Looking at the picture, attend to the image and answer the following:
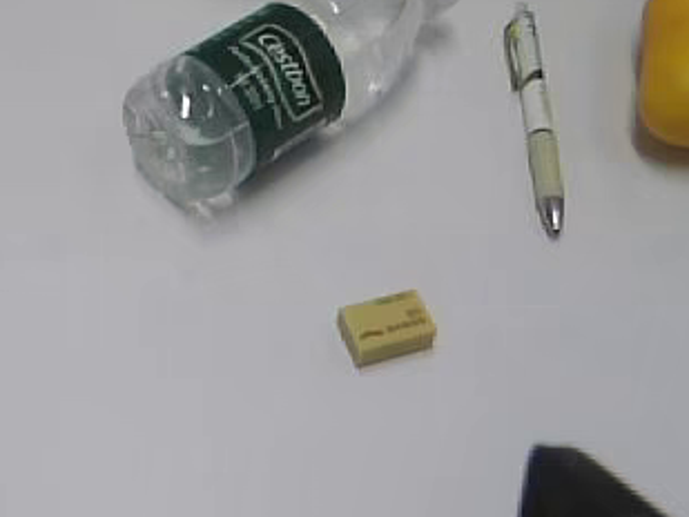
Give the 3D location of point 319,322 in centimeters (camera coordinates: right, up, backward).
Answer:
(-1.0, -2.5, -42.9)

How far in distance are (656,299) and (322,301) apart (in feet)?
0.432

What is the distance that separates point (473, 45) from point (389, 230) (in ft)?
0.424

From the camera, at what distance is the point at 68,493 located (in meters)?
0.371

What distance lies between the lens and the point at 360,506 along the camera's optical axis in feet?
1.254

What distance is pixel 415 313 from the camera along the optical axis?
422 mm

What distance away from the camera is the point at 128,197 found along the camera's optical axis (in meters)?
0.458

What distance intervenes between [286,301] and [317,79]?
0.306 feet

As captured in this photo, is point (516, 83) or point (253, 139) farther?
point (516, 83)

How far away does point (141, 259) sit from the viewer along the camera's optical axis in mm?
438

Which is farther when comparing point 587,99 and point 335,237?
point 587,99

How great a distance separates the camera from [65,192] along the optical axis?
1.493 feet

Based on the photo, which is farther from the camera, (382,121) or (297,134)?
(382,121)

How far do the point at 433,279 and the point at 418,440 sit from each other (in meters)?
0.074

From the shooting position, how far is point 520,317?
0.441m

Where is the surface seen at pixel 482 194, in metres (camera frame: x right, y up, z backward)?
(0.058, 0.027, -0.480)

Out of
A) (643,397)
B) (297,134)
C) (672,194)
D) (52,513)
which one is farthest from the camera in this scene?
(672,194)

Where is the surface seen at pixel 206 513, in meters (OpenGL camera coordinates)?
(-0.047, -0.087, -0.373)

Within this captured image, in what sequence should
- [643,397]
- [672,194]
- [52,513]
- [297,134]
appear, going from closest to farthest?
[52,513] → [643,397] → [297,134] → [672,194]

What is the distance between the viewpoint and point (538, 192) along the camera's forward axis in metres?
0.477

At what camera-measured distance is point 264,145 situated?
44.0 centimetres

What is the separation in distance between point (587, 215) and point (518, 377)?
0.092 meters
